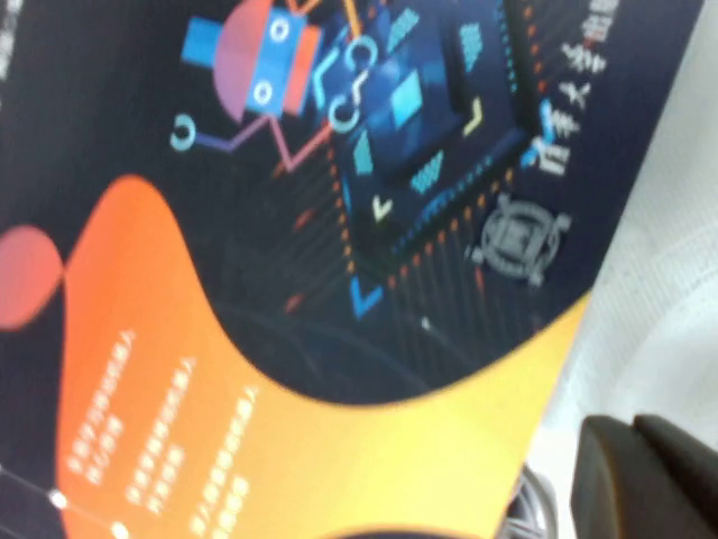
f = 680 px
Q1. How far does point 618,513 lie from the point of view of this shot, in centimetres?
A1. About 8.9 cm.

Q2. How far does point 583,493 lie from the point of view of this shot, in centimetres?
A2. About 11.4 cm.

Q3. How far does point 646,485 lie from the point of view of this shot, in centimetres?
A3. About 9.1 cm.

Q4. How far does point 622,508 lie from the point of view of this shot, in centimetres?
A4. About 8.9 cm.

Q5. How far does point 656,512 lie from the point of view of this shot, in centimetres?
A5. About 8.5 cm.

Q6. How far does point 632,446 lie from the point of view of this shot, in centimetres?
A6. About 10.2 cm.

